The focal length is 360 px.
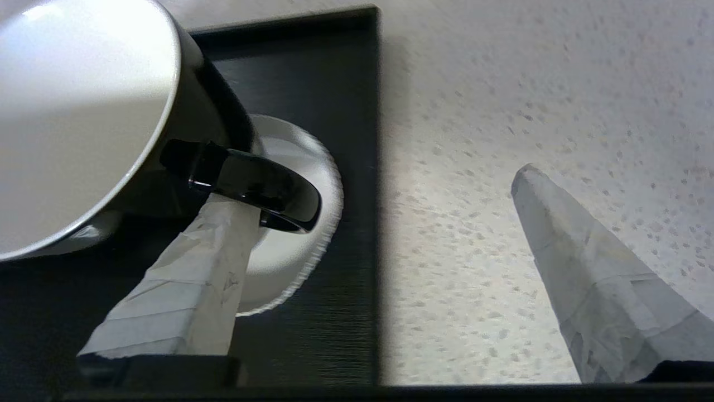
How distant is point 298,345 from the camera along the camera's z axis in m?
0.160

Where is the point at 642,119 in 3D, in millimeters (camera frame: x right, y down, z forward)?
(129, -38, 160)

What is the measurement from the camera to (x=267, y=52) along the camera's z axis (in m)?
0.212

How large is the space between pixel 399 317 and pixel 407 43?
14.3cm

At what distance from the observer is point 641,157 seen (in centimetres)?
15.6

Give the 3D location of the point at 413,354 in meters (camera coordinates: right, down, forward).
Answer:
(0.023, 0.065, 0.152)

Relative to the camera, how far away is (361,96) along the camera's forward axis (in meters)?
0.190

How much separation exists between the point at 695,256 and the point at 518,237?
0.229ft

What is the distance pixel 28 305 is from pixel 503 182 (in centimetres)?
26.2

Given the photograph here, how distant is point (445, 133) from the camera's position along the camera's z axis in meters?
0.176

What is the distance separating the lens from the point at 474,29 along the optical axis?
0.191 m

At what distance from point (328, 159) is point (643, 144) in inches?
5.66

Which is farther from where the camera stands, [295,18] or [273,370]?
[295,18]

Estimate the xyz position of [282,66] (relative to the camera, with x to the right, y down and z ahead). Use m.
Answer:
(-0.045, -0.079, 0.207)

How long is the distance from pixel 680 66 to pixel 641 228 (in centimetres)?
8.2

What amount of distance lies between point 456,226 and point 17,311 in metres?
0.242

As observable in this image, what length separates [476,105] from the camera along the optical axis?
0.587ft

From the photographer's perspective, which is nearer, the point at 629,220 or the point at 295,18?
the point at 629,220

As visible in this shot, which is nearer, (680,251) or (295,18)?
(680,251)

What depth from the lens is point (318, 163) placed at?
179 mm

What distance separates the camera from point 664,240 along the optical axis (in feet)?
0.486
